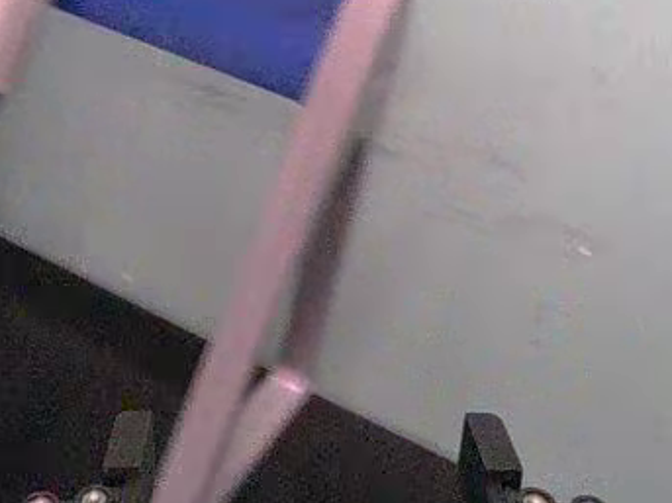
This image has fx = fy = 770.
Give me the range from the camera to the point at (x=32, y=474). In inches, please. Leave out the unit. 14.5
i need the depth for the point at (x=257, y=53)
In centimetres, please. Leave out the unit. 32.4
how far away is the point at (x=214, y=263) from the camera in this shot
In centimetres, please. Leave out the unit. 50.7
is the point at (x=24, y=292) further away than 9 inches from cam yep
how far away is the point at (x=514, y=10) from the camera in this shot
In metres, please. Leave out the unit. 0.399
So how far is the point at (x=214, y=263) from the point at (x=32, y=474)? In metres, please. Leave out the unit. 0.183
